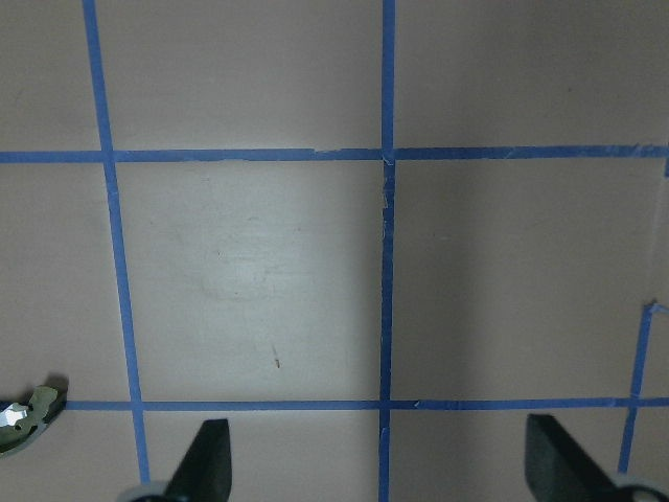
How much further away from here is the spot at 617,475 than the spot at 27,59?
about 92 mm
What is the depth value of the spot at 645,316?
about 447 mm
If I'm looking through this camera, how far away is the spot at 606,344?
about 455 mm
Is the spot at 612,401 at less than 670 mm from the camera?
yes
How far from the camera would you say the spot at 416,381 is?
about 466 mm
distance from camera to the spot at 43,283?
about 444 mm
